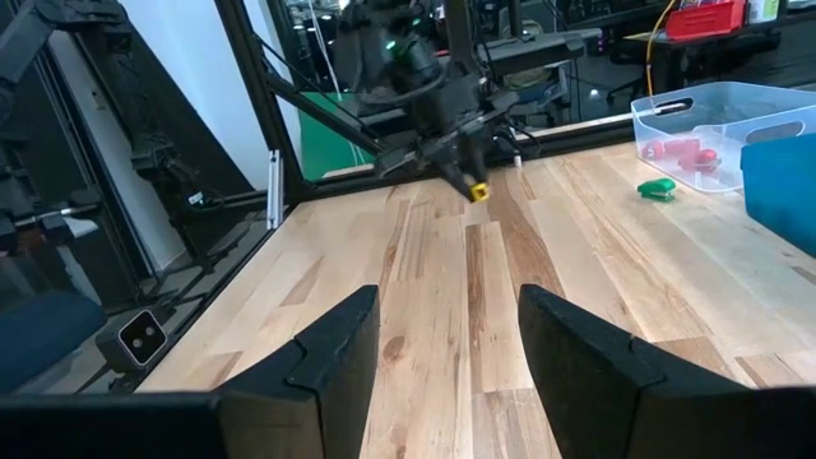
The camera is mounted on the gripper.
The left/right gap between the gripper fingers and the blue bin at (778, 165) measures 30.5 centimeters to the right.
